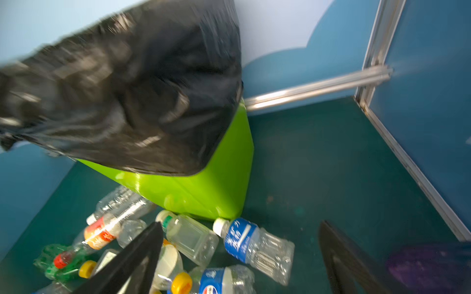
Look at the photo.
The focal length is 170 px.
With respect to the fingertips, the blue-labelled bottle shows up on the right side of the frame.
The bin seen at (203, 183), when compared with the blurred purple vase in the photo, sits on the left.
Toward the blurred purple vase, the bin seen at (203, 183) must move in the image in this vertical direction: down.
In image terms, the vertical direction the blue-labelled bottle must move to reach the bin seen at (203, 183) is up.
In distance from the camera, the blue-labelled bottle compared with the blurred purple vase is farther.
